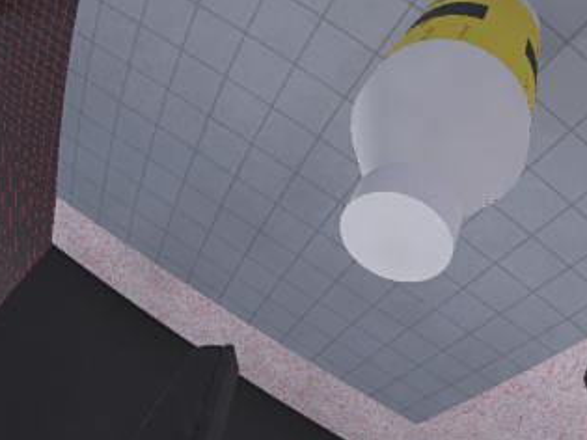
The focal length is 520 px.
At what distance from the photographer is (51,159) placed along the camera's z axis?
2.109 m

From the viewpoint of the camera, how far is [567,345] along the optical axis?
1.152 feet

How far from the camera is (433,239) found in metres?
0.126

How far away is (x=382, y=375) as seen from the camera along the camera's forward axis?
18.63 inches

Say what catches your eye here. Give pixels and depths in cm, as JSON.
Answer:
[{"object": "bottle", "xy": [442, 127], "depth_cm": 13.8}]

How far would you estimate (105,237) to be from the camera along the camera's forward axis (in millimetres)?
519

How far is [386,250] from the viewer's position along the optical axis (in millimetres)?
135

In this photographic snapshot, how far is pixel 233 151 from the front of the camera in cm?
36.9
